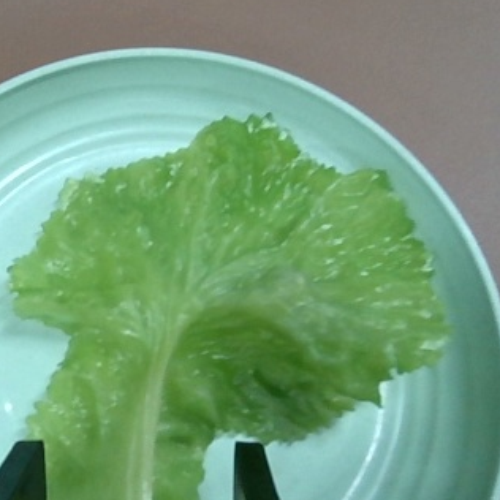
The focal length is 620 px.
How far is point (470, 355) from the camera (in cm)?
19.2
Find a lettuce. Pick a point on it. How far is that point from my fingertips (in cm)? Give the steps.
Where the fingertips would meet: at (137, 496), depth ≈ 16.4 cm
Lettuce: at (236, 285), depth ≈ 18.4 cm
Forward = object depth - fingertip depth = 18.4 - 16.4 = 2.0 cm
Right of the fingertips ≈ 2.8 cm
Down from the fingertips ≈ -5.6 cm
Distance = √(forward² + right² + down²) = √(2.0² + 2.8² + (-5.6)²) = 6.6 cm
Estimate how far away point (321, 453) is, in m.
0.187
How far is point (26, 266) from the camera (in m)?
0.191
